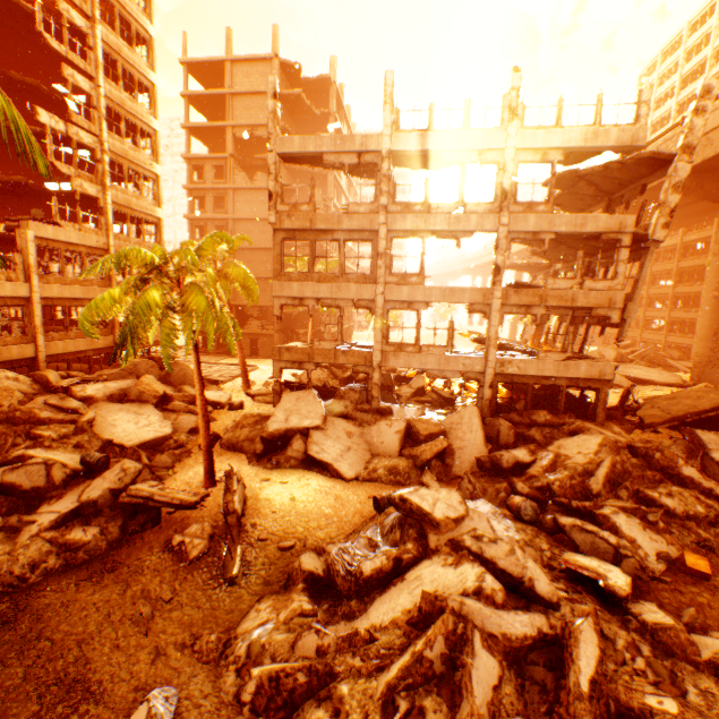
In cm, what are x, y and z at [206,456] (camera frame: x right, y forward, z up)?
(-519, 1230, -330)

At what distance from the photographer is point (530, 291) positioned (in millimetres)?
15320

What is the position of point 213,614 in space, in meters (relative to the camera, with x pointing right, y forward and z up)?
(-3.12, 7.73, -5.43)

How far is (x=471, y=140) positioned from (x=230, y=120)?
33756 mm

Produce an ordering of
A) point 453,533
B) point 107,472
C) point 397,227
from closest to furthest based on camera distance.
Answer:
point 453,533
point 107,472
point 397,227

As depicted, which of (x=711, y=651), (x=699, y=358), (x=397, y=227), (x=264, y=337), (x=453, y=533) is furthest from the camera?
(x=264, y=337)

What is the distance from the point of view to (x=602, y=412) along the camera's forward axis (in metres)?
15.8

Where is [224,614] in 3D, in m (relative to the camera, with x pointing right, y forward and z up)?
(-2.87, 7.73, -5.43)

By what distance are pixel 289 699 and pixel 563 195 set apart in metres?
24.0

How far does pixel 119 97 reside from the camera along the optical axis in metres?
22.5

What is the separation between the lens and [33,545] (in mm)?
9385

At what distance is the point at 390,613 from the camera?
650cm

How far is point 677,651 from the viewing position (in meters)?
5.87

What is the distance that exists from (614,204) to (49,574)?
87.1ft

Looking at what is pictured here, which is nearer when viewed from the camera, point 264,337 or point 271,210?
point 271,210

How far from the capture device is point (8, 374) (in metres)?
15.6

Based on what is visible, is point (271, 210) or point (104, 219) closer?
point (271, 210)

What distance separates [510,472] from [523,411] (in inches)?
154

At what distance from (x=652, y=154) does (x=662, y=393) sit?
15343mm

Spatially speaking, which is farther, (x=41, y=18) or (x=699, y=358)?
(x=699, y=358)

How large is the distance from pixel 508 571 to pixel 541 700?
171 centimetres

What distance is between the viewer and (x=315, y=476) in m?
12.6

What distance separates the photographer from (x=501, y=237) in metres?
15.1
